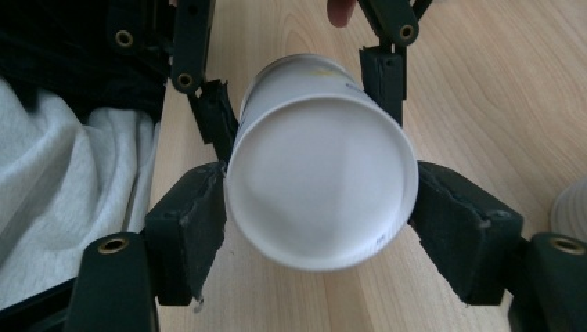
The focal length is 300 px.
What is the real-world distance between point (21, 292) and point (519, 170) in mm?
284

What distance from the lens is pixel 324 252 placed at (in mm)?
95

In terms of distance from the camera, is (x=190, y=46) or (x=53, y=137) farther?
(x=53, y=137)

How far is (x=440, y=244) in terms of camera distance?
0.257 feet

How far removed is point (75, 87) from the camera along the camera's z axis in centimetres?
25.1

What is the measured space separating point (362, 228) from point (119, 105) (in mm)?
279

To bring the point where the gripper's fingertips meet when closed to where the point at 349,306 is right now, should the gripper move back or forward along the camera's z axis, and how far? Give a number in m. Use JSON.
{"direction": "forward", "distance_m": 0.049}

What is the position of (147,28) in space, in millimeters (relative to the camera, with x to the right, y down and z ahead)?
(-47, -44, 96)

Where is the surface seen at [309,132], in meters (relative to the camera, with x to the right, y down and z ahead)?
(0.004, -0.008, 0.071)

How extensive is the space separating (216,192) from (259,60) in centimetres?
22.0

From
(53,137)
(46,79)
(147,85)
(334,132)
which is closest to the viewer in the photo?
(334,132)

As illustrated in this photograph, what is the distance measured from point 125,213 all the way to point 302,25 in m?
0.228

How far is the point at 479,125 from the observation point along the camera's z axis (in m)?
0.203

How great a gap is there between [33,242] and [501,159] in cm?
28.2

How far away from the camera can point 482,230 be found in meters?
0.064

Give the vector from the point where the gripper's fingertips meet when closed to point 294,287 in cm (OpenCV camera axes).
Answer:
(-0.8, 6.3, 5.9)

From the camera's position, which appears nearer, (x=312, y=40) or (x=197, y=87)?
(x=197, y=87)

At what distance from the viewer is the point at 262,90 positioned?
8.9 centimetres

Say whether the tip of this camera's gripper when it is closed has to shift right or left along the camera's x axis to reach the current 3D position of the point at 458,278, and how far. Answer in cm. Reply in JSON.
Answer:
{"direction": "right", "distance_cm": 3.2}

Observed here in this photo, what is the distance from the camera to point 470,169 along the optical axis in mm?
188

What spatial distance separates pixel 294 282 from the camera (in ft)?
0.566

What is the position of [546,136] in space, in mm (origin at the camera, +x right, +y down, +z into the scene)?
(162, -19, 191)

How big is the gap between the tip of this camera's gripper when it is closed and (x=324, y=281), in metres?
0.083

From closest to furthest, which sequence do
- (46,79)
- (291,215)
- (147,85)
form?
(291,215) < (46,79) < (147,85)

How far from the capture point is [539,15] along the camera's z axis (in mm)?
245

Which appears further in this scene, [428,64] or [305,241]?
[428,64]

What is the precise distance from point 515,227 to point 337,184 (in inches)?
1.58
